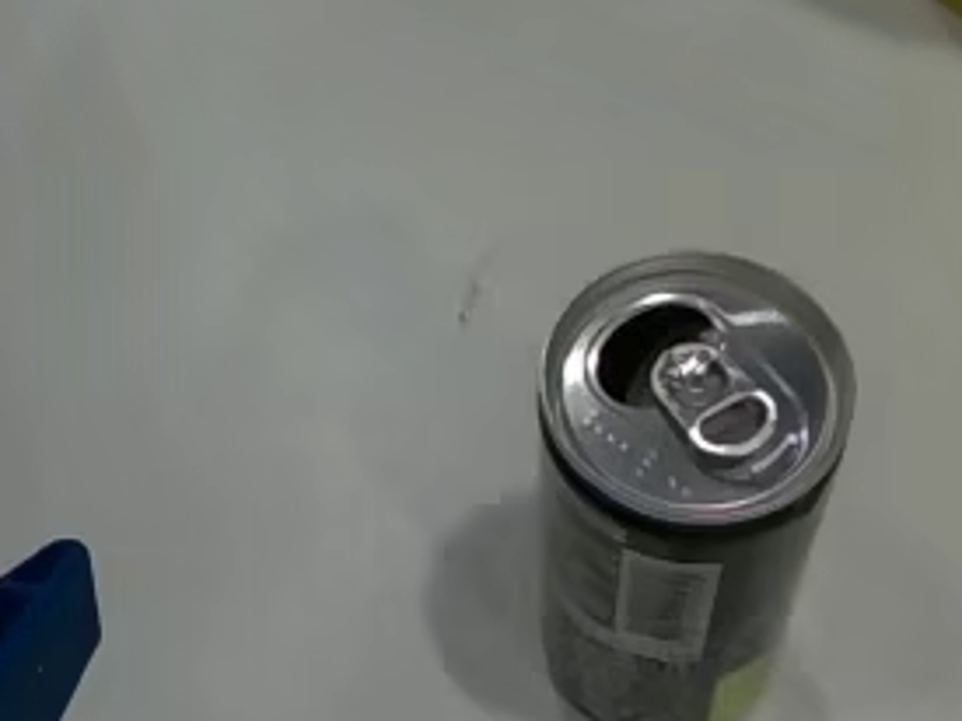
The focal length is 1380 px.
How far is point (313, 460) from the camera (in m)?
0.327
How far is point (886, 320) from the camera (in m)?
0.362
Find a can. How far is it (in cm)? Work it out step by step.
Location: (690, 453)
Edge pixels: (543, 498), (823, 498)
Span in the image = 823 - 543 = 280 px
True span ≈ 4.7 cm
Distance = focal length · true span / span in the image = 1380 · 4.7 / 280 = 23.2 cm
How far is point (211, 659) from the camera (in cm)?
29.4
